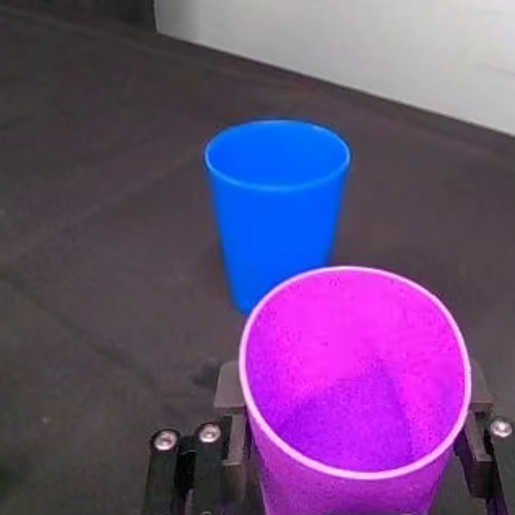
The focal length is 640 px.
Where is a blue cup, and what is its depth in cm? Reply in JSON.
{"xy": [278, 171], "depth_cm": 31.8}
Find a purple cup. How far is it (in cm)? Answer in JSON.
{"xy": [354, 366], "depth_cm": 18.7}
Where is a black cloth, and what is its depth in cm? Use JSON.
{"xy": [21, 163], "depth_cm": 43.4}
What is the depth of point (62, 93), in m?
0.540
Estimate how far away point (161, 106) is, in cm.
52.2
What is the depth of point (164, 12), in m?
1.081
